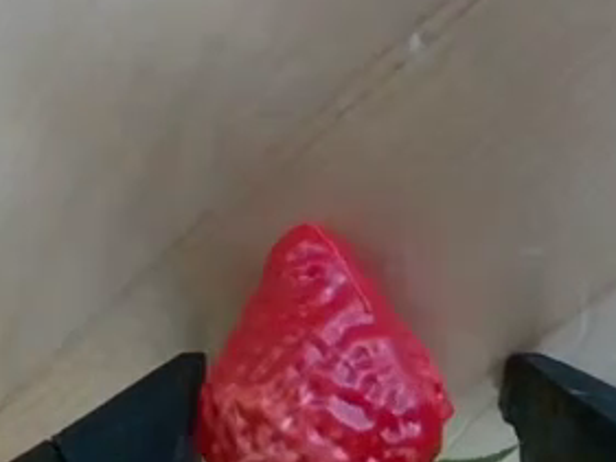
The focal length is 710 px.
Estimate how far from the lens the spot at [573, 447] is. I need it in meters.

0.082 m.

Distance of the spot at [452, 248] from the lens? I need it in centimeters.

9.4 cm.

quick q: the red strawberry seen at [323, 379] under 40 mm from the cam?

No.

